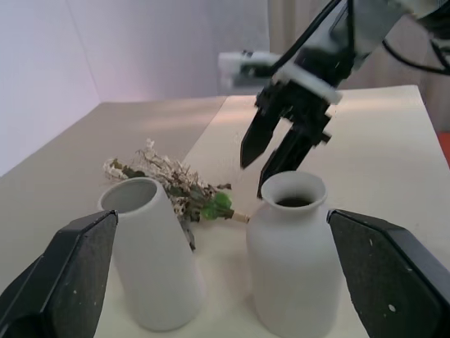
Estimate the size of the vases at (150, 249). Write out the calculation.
Real size: about 14.4 cm
Edge pixels: (127, 179), (176, 328)
Apparent size = sqrt((176 - 127)^2 + (328 - 179)^2) = 157 px
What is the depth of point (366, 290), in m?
0.08
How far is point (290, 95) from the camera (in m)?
0.29
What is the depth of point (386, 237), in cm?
7.4
